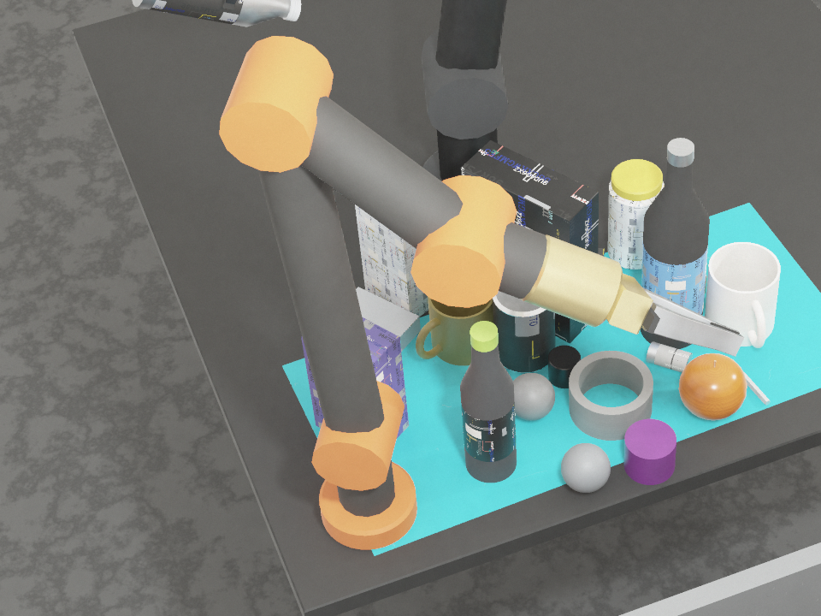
Query: Compute the norm of the vector from the mug @ column 743, row 276 to point column 187, row 294. I need it in metres. Round it. Answer in JSON.
Result: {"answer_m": 0.7}
Query: If you stretched a string from point column 488, row 136 straight to the cylinder @ column 650, row 452, how long would it be in metres? Round it. Answer in JSON.
Result: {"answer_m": 0.5}
Query: i need the depth for the mug @ column 743, row 276
I need it in metres. Round it. Answer in JSON.
Result: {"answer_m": 2.3}
